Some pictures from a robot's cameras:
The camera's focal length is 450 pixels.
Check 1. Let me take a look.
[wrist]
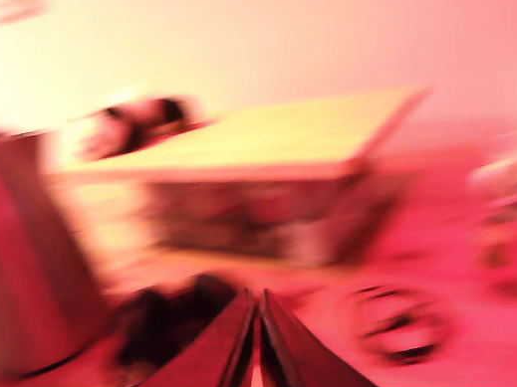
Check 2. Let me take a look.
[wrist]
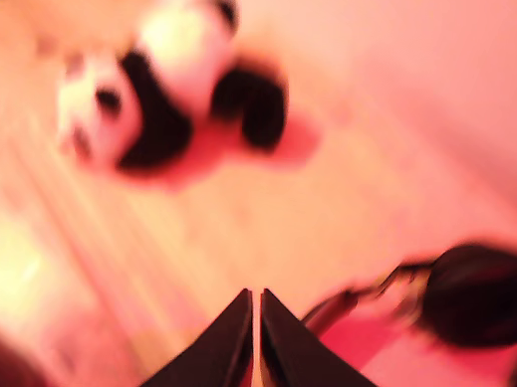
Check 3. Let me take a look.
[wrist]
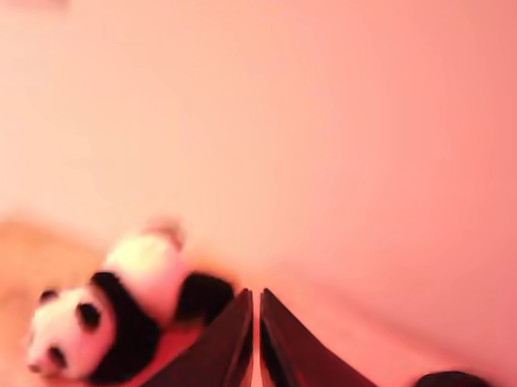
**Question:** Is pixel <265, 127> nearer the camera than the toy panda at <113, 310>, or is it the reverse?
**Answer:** the toy panda at <113, 310>

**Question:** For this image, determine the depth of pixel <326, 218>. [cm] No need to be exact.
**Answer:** 56 centimeters

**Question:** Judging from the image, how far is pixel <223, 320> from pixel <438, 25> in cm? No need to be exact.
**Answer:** 41 centimeters

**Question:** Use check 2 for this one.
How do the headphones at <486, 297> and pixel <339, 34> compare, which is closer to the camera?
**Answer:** the headphones at <486, 297>

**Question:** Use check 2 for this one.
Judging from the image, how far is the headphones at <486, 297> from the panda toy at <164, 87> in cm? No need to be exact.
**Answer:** 25 centimeters

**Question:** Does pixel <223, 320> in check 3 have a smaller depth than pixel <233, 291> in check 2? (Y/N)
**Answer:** Y

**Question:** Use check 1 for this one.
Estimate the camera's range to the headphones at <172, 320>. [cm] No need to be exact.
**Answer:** 42 centimeters

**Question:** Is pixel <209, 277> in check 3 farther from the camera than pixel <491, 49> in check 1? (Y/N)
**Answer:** N

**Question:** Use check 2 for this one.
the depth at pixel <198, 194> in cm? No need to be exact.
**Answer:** 34 centimeters

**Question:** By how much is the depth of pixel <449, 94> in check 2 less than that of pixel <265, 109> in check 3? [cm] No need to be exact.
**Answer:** 12 centimeters

